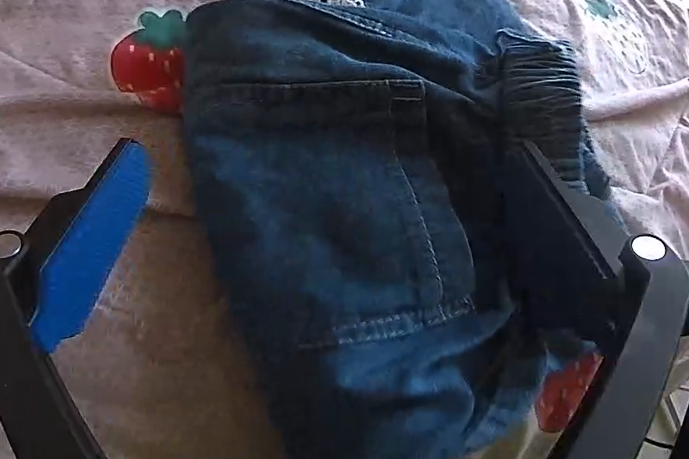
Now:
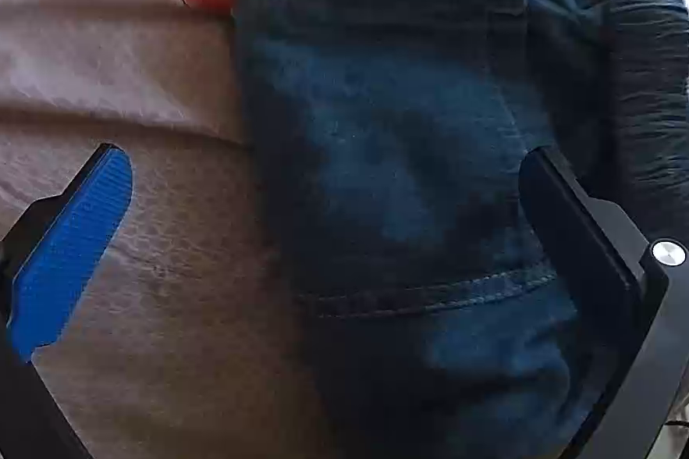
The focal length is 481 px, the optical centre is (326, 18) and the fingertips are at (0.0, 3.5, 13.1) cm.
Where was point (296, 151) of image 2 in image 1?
[236, 227]
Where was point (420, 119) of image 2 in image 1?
[335, 198]
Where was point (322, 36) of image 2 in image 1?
[252, 133]
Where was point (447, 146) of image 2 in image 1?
[357, 218]
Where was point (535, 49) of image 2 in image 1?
[435, 130]
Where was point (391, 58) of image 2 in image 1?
[309, 148]
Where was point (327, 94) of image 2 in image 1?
[258, 180]
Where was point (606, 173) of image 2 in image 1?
[503, 230]
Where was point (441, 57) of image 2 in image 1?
[352, 144]
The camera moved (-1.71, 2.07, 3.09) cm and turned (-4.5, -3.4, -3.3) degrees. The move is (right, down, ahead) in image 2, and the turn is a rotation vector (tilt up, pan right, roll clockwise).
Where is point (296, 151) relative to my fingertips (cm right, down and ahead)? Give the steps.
In image 1: (236, 227)
Lens distortion: too large to triangulate
Depth by eye ≈ 12.2 cm
Right of the camera = (x - centre x) × depth / focal length = (296 - 326) × 12.2 / 481 = -0.8 cm
Down from the camera = (y - centre y) × depth / focal length = (151 - 18) × 12.2 / 481 = 3.4 cm
From the fingertips = (right, down, depth) - fingertips = (-0.8, 3.4, 12.2) - (0.0, 3.5, 13.1) = (-0.8, -0.1, -0.9) cm
Between the fingers? yes
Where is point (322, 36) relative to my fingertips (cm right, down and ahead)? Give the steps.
In image 1: (252, 133)
Lens distortion: small
Corrected for the turn = (252, 133) rotated by (4.5, 3.4, 3.3) degrees = (277, 90)
Parallax in y = 90 - 36 = 54 px
Pixels from centre = 90 - 18 = 72 px
Depth = (focal length × move down - pixels from centre × move ahead) / parallax = (481 × 2.07 - 72 × 3.09) / 54 = (995.67 - 222.48) / 54 = 773.19 / 54 = 14.3 cm
Right of the camera = (x - centre x) × depth / focal length = (322 - 326) × 14.3 / 481 = -0.1 cm
Down from the camera = (y - centre y) × depth / focal length = (36 - 18) × 14.3 / 481 = 0.5 cm
From the fingertips = (right, down, depth) - fingertips = (-0.1, 0.5, 14.3) - (0.0, 3.5, 13.1) = (-0.1, -3.0, 1.2) cm
Between the fingers? no
